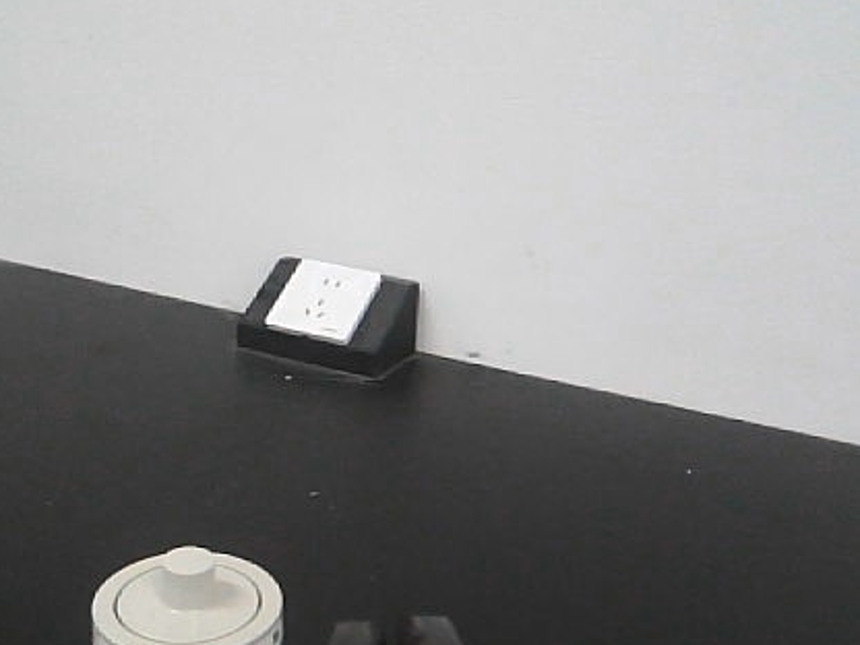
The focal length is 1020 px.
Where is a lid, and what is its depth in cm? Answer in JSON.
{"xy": [187, 619], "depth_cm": 42.5}
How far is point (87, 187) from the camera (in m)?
1.07
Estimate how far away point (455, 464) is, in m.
0.75
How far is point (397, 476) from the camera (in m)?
0.73
